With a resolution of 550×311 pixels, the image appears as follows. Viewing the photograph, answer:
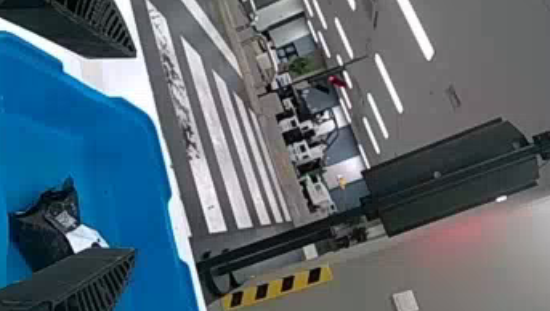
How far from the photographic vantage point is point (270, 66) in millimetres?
8773

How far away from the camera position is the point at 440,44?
412.7 cm

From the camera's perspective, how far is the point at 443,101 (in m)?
4.628

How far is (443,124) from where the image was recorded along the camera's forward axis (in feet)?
16.082

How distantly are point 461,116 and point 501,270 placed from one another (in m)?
2.609

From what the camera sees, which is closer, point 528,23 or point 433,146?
point 433,146

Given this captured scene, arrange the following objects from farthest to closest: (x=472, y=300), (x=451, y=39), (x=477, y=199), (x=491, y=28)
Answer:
1. (x=451, y=39)
2. (x=491, y=28)
3. (x=472, y=300)
4. (x=477, y=199)

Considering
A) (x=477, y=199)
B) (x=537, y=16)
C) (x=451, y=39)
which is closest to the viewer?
(x=477, y=199)

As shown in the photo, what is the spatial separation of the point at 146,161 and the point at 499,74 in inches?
142.12

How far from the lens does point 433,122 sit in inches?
206.35

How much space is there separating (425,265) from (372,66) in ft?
18.272

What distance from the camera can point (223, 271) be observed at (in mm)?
2517

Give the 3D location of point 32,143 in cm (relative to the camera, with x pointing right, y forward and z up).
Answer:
(-25.3, 35.2, 1.2)

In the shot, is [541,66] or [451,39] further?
[451,39]

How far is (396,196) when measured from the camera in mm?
1593

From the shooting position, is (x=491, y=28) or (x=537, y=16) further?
(x=491, y=28)

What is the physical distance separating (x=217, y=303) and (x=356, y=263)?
38.59 inches

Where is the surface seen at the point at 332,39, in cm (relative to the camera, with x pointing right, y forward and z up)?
(139.2, 845.9, 282.5)

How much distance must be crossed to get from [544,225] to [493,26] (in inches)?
71.07

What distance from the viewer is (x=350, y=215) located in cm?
161.9

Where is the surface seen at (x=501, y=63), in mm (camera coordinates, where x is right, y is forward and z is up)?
(2003, 3132, 820)

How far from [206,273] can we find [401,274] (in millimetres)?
1285

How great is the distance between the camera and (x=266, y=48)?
8.783m
